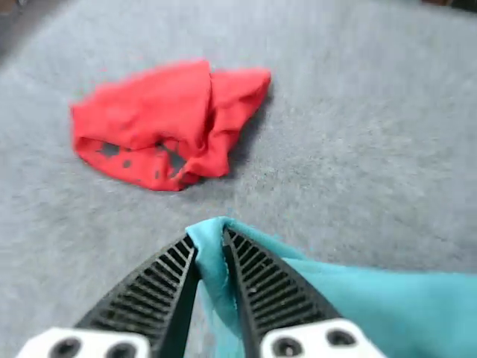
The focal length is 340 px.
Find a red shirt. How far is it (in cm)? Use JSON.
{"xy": [168, 123], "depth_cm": 32.7}
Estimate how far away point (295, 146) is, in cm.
35.9
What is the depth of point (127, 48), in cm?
43.8
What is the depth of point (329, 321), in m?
0.080
